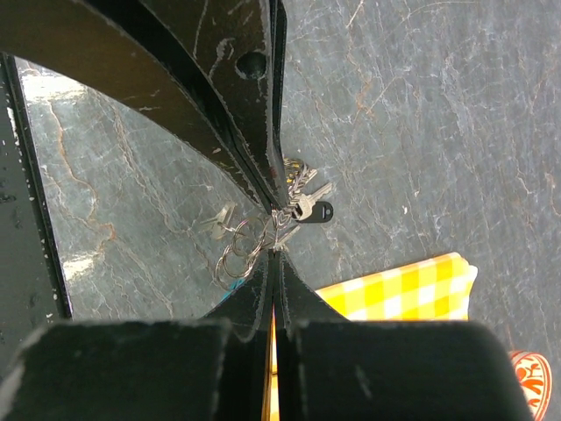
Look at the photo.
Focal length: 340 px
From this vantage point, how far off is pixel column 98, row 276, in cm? About 27.3cm
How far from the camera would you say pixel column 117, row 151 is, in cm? About 27.1cm
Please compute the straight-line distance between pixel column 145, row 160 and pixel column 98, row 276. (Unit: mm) About 101mm
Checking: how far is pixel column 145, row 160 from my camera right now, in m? About 0.280m
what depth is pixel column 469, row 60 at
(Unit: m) About 0.426m
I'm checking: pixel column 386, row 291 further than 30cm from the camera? Yes
